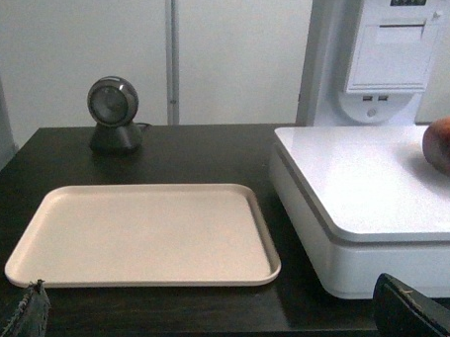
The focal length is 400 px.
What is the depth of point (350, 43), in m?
0.565
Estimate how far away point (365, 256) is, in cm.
35.1
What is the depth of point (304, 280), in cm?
41.7
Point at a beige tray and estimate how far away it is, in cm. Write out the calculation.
Location: (96, 235)
Edges: (21, 237), (268, 234)
Span in the image = √((268 - 21)² + (237 - 234)²) = 247 px
Actual span ≈ 29.8 cm
Distance from the camera = focal length × actual span / span in the image = 400 × 29.8 / 247 = 48.3 cm
